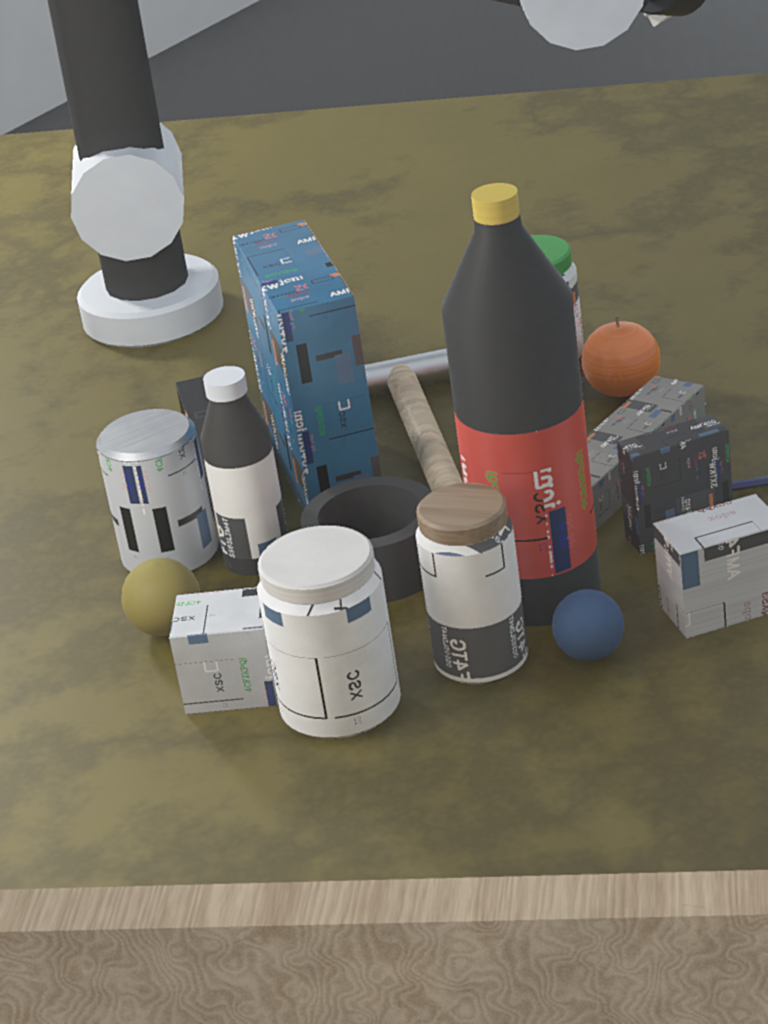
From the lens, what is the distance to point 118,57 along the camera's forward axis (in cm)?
198.9

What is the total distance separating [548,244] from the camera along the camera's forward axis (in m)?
1.89

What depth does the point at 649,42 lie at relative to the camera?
5.10 metres

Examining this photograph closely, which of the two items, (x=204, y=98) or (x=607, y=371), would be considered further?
(x=204, y=98)

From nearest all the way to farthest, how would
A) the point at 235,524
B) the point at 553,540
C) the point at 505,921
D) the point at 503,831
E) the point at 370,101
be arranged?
the point at 505,921
the point at 503,831
the point at 553,540
the point at 235,524
the point at 370,101

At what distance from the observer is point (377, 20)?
5453 mm

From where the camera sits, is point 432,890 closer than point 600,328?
Yes

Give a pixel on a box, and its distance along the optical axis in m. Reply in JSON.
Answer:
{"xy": [672, 475], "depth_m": 1.676}

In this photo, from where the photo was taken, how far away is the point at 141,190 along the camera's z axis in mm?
2031

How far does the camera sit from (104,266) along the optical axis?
210.2cm

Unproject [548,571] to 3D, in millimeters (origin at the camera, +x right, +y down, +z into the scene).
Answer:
(114, 41, 1615)

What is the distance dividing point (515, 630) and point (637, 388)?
376 millimetres

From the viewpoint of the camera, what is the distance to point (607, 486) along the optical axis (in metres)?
1.74

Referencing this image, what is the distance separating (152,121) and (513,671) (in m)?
0.70

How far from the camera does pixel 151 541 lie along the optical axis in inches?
68.29

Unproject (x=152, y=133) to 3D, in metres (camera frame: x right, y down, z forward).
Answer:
(-0.202, -0.330, 2.040)

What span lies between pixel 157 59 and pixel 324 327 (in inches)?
151.84

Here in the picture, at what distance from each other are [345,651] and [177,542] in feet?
0.87
